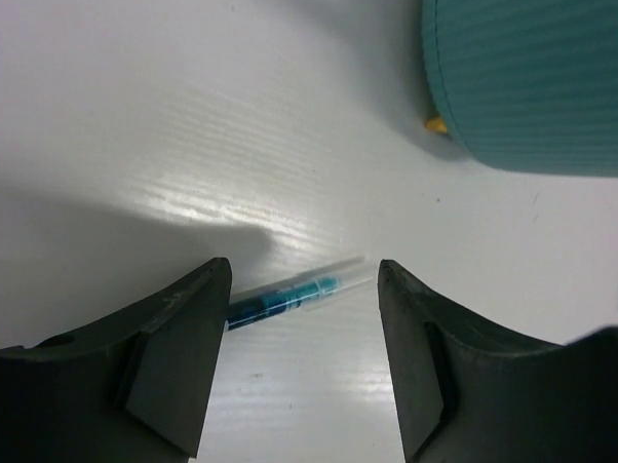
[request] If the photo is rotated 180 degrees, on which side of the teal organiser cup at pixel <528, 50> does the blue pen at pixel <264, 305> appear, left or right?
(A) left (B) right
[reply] (B)
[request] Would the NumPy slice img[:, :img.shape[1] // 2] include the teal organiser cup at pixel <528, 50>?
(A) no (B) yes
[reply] (A)
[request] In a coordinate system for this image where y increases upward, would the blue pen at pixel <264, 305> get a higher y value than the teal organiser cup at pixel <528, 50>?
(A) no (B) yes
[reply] (A)
